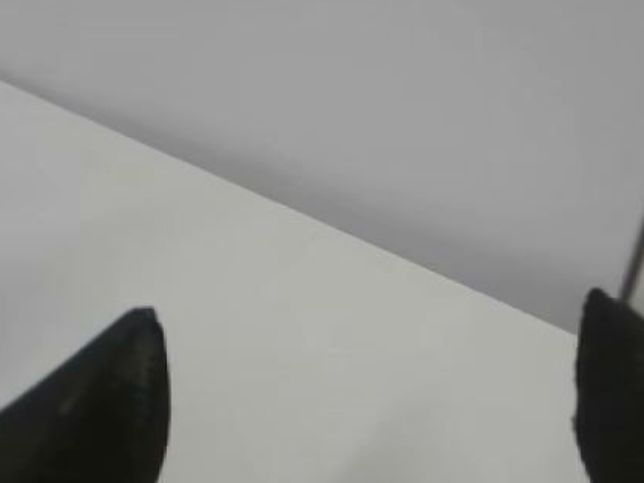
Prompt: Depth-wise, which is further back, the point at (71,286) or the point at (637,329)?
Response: the point at (71,286)

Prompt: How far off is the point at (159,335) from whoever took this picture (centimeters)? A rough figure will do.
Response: 12 cm.

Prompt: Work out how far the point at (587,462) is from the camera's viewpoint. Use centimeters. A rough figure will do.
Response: Somewhere near 12 cm.

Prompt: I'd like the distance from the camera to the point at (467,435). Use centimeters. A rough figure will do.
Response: Approximately 21 cm.

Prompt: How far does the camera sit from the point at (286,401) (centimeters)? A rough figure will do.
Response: Roughly 23 cm.

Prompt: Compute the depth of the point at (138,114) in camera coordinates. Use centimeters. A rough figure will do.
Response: It's roughly 40 cm from the lens.

